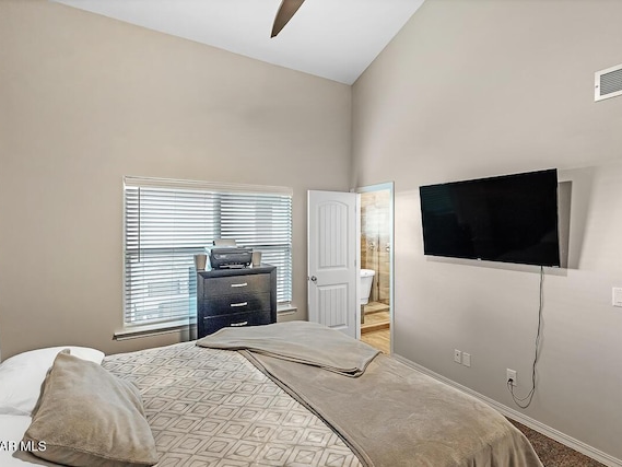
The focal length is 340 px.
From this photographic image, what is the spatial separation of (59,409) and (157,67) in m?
3.11

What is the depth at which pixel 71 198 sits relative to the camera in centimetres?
294

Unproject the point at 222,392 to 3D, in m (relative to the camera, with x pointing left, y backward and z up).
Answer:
(0.42, -1.62, -0.75)

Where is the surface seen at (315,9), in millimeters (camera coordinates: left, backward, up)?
(-44, -3246, 2128)

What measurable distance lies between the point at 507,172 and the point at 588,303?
1.09 meters

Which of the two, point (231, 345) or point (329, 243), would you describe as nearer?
point (231, 345)

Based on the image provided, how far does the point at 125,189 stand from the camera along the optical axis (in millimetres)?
3156

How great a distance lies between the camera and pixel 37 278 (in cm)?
284

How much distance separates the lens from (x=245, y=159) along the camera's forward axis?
3718mm

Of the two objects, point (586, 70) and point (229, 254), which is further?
point (229, 254)

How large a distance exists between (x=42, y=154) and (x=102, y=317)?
1.45 meters

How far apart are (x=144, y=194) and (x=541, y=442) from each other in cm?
377

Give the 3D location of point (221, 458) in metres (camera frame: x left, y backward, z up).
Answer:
(0.30, -1.15, -0.75)

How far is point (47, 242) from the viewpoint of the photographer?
2869 millimetres

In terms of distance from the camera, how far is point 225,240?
347 cm

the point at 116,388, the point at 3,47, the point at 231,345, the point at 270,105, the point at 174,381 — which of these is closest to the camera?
the point at 116,388

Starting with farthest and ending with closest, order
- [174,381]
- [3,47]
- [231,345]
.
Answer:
[3,47] → [231,345] → [174,381]

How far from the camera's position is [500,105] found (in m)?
2.74

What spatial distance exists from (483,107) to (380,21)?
1504mm

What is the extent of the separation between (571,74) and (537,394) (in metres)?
2.28

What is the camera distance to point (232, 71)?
12.0 ft

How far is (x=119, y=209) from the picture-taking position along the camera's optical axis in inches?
124

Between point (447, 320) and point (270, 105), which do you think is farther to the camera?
point (270, 105)
